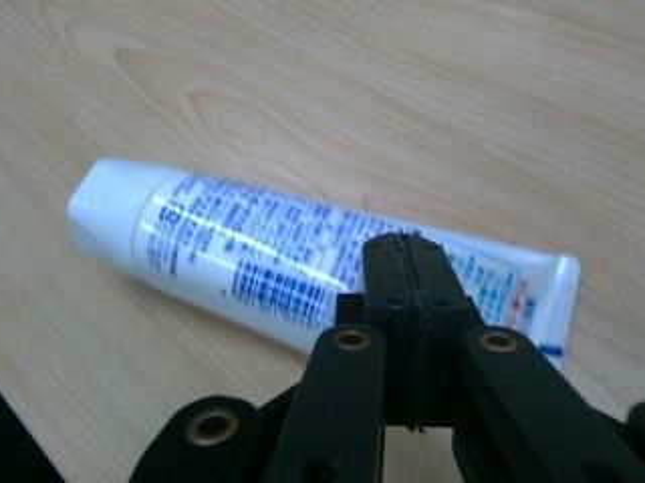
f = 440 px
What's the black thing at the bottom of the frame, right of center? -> The gripper's closed jaws
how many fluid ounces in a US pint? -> A US pint is 16 US fluid ounces.
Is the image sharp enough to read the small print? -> No, it's soft and a bit blurry, so the small print isn't legible.
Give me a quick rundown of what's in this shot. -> A white squeeze tube with blue printing lies on a light wood-grain surface. A black gripper reaches in from the bottom with its jaws closed, blocking part of the tube from view.
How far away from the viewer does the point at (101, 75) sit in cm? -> 22.0cm
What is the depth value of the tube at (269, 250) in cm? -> 13.2cm
